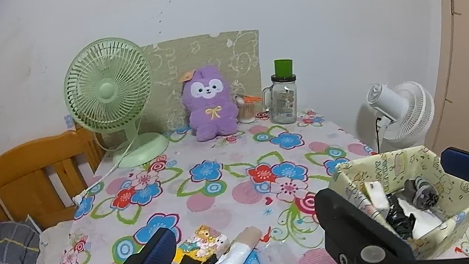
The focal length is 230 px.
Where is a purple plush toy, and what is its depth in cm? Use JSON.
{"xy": [205, 95], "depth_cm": 57.5}
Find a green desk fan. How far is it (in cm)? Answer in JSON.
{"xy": [107, 83], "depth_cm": 35.3}
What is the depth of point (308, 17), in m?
0.65
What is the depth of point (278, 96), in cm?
62.3
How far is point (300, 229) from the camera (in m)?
0.33
